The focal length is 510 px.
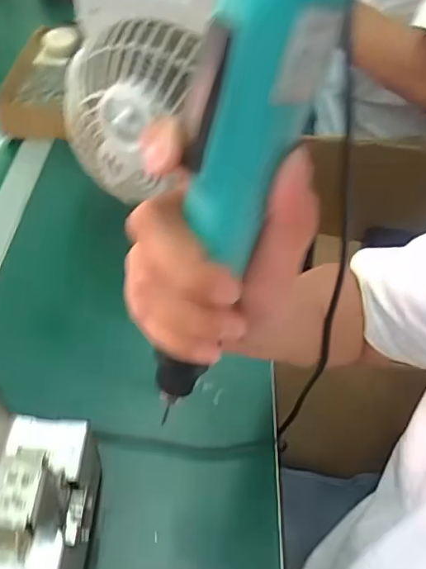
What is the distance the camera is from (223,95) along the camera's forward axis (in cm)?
16.7

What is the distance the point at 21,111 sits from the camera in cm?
73.5

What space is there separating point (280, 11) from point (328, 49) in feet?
0.068

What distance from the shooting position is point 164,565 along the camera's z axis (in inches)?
14.49

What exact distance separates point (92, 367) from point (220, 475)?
0.510 ft

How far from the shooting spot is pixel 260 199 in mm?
196

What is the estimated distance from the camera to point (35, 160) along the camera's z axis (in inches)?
27.19

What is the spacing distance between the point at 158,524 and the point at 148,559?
0.081 ft

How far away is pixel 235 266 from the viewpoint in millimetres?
207

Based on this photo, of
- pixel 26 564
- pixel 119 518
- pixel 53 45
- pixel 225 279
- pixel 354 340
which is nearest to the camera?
pixel 225 279

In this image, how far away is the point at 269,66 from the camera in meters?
0.163

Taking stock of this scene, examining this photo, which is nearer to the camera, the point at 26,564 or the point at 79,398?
the point at 26,564

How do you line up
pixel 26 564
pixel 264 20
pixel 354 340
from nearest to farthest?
1. pixel 264 20
2. pixel 26 564
3. pixel 354 340

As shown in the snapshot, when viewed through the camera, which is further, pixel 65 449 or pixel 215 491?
pixel 215 491

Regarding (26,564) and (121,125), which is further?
(121,125)

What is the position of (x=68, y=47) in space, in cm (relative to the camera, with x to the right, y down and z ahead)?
(-23.8, -38.8, 82.7)

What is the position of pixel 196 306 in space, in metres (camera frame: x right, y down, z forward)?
(-0.007, 0.009, 0.209)

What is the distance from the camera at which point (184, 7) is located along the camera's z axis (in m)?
0.454

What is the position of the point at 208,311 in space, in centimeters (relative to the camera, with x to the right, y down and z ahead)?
(-0.2, 1.1, 21.1)

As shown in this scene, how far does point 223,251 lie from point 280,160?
0.134 feet

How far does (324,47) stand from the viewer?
0.164 meters

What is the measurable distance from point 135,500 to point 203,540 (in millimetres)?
60

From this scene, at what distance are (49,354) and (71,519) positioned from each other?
0.598 feet
